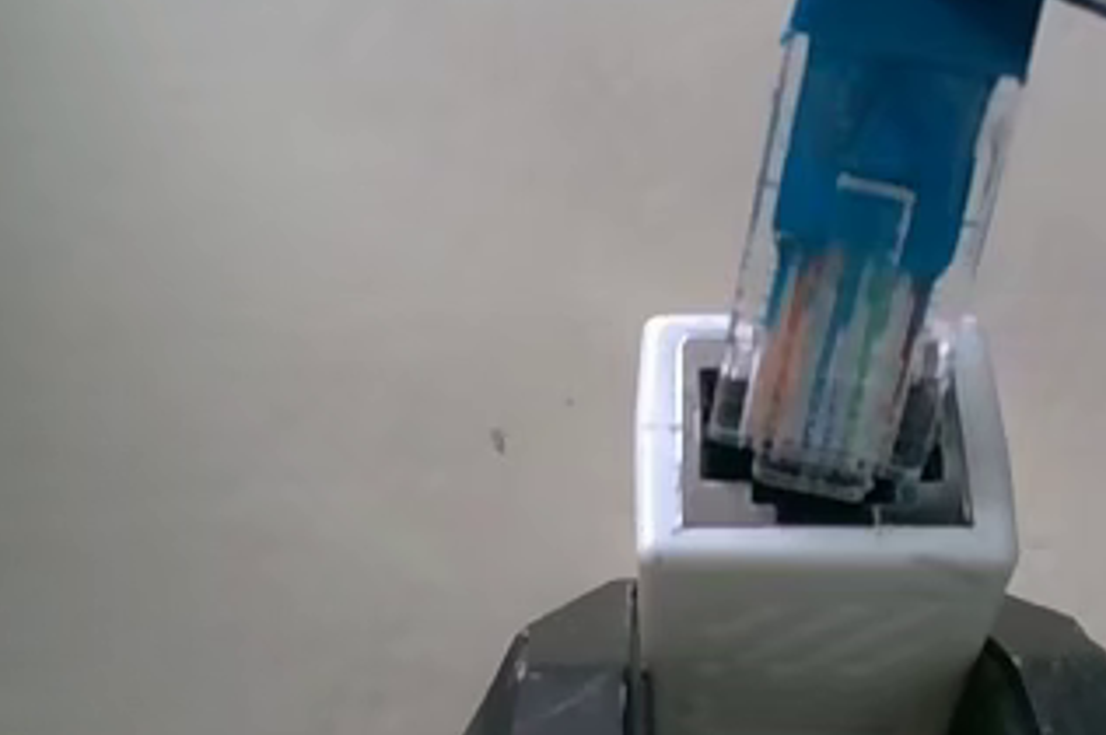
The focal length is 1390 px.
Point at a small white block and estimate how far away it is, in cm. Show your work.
Pixel: (813, 652)
Edge pixels: (638, 567), (1013, 567)
Span in the image = 1013 - 638 = 375 px
Actual span ≈ 2.1 cm
Depth = focal length × actual span / span in the image = 1390 × 2.1 / 375 = 7.8 cm
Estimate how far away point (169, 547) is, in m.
0.107
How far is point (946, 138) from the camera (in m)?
0.069
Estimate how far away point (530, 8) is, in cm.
13.6
